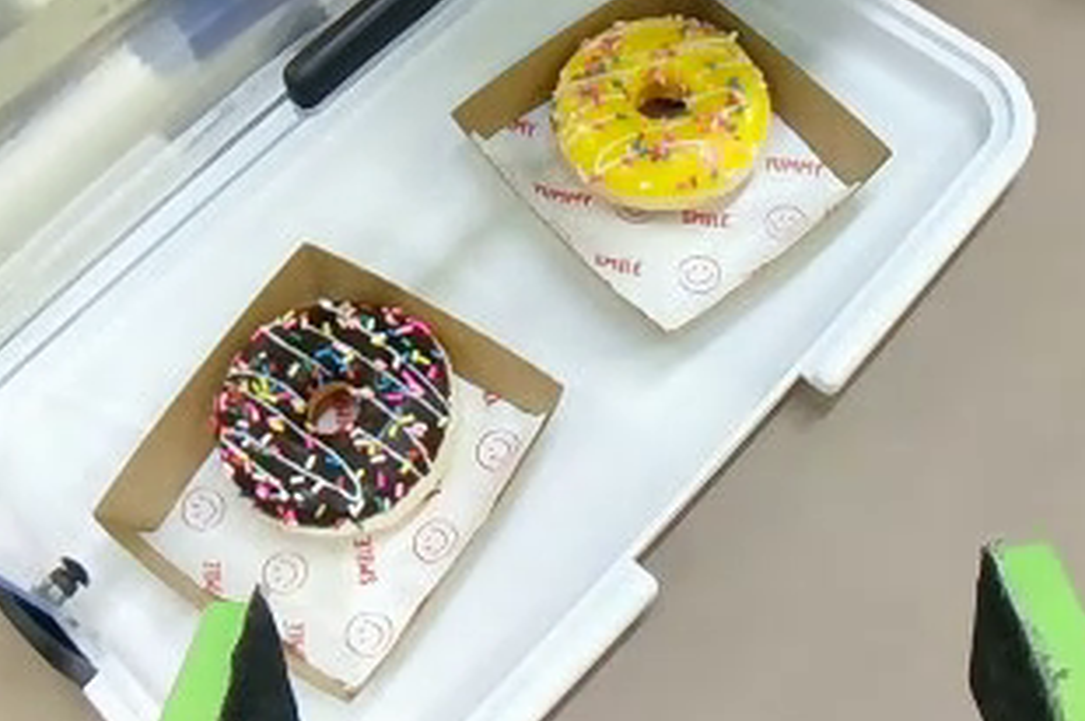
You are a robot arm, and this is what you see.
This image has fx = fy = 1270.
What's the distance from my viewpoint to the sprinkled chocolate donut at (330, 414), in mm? About 466 millimeters
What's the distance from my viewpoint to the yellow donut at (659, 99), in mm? About 546 millimeters
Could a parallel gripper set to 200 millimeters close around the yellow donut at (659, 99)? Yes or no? Yes
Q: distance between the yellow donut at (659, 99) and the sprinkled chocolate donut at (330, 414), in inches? About 8 inches
